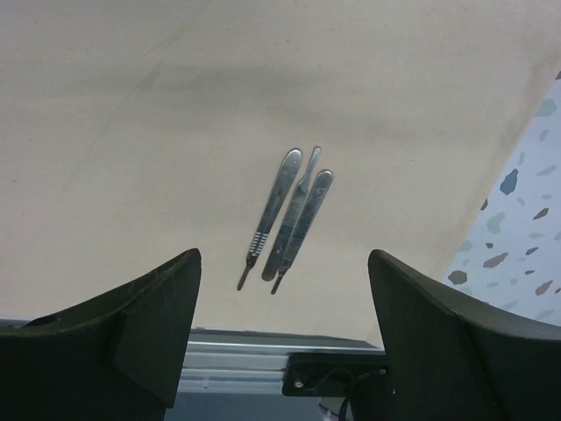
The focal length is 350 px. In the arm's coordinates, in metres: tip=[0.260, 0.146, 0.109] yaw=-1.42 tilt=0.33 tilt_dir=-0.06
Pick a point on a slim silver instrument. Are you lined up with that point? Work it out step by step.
Slim silver instrument: pixel (289, 168)
Where the gripper would land: (275, 165)
Gap right in the picture ≈ 0.010 m
Gap up in the picture ≈ -0.002 m
Picture right, in the arm's axes = (cos(yaw), sin(yaw)) = (cos(-1.42), sin(-1.42)) = (0.150, -0.989)
Picture up, in the arm's axes = (-sin(yaw), cos(yaw)) = (0.989, 0.150)
Move = gap right × picture right + gap up × picture up = 0.010 × (0.150, -0.989) + (-0.002) × (0.989, 0.150) = (0.000, -0.010) m
Target = tip + move = (0.260, 0.146) + (0.000, -0.010) = (0.260, 0.136) m
Distance to move = √(0.000² + (-0.010)²) = 0.010 m
Lined up (within 0.02 m)? 0.010 < 0.02, so yes
